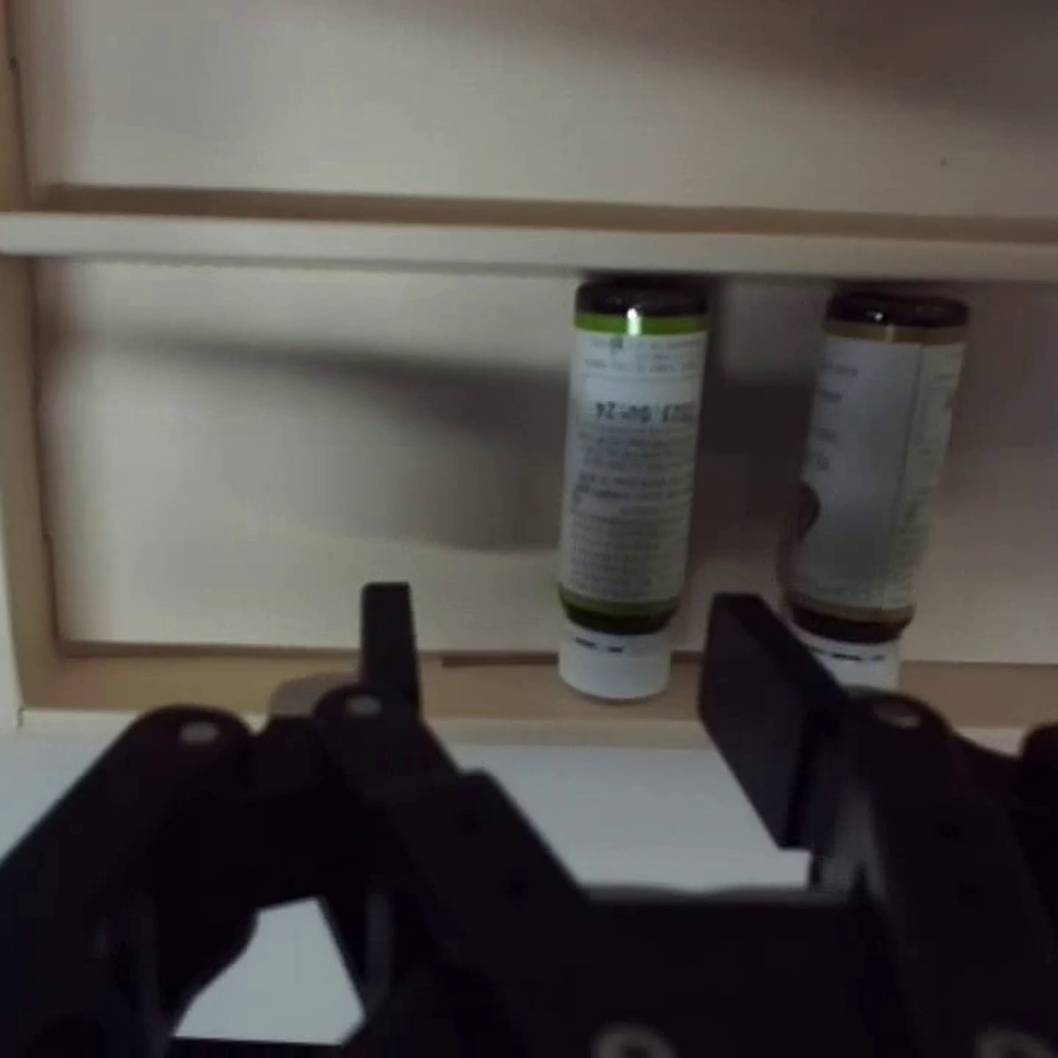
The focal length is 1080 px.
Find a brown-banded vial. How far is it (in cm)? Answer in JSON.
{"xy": [872, 470], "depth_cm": 19.8}
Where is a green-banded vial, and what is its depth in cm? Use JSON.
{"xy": [634, 456], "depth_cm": 19.5}
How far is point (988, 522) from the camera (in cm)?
22.2
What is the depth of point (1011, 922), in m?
0.085
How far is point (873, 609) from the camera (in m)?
0.206
